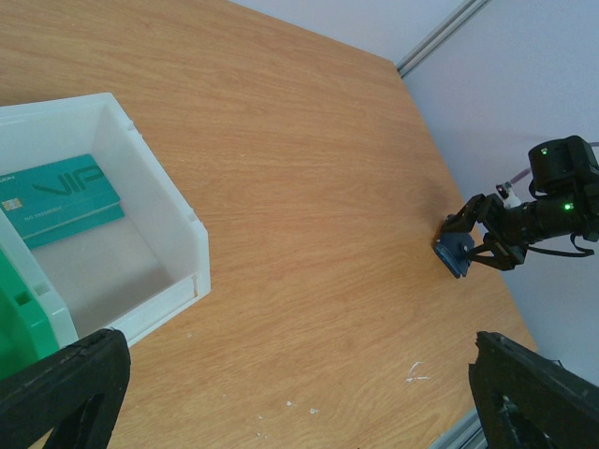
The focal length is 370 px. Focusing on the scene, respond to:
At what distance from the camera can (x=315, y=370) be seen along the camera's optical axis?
386mm

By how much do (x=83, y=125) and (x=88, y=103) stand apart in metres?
0.025

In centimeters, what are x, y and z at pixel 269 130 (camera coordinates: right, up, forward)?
(-3.8, 12.8, 51.3)

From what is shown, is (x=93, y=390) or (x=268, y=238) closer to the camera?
(x=93, y=390)

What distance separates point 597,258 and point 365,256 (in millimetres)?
454

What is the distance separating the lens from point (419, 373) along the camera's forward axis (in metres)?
0.475

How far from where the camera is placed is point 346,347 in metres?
0.424

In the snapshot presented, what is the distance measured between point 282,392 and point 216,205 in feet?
0.673

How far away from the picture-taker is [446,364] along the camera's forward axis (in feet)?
1.692

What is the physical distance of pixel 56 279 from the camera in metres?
0.284

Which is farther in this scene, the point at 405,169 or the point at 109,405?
the point at 405,169

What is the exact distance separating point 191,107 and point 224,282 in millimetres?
225

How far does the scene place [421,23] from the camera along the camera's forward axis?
802 millimetres

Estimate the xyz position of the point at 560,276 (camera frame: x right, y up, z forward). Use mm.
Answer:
(497, -103, 684)

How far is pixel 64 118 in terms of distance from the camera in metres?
0.281

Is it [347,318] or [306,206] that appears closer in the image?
[347,318]

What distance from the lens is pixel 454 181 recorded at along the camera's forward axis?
0.828 m

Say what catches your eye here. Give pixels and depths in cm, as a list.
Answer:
- white bin [168,224]: 30.6 cm
